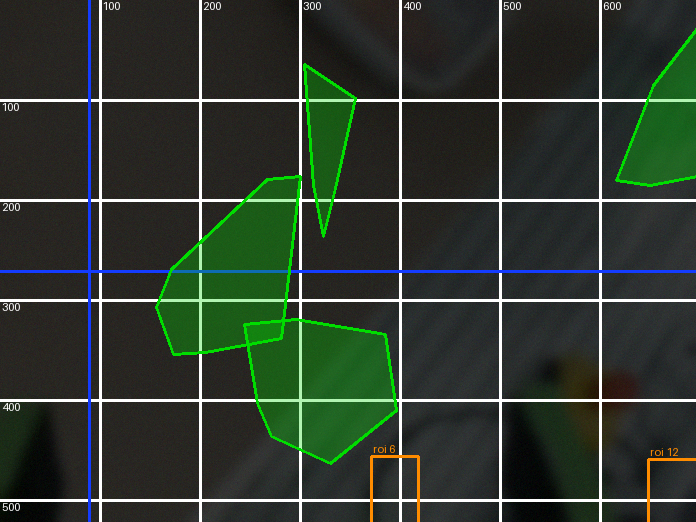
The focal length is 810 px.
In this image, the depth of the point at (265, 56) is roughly 0.631 meters.
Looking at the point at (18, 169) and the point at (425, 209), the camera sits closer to the point at (18, 169).
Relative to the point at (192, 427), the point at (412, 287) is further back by 0.222 meters.
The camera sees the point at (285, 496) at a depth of 0.738 meters.
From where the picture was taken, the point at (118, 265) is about 0.576 meters away.
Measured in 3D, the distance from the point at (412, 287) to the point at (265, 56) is 0.287 meters.
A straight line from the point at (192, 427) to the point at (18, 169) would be 0.231 meters long.
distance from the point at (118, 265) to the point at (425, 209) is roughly 0.249 meters
